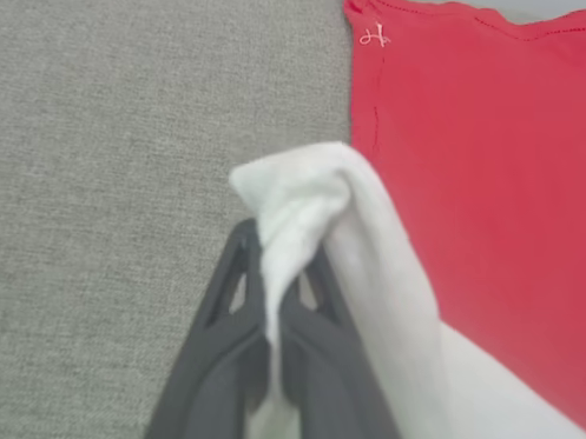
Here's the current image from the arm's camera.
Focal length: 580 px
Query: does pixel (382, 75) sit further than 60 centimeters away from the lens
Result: no
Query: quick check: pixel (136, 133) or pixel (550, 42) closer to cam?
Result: pixel (136, 133)
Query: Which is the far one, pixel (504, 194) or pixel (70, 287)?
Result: pixel (504, 194)
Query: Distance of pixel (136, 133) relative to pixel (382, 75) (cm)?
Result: 12.7
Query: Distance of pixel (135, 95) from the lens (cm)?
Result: 24.5
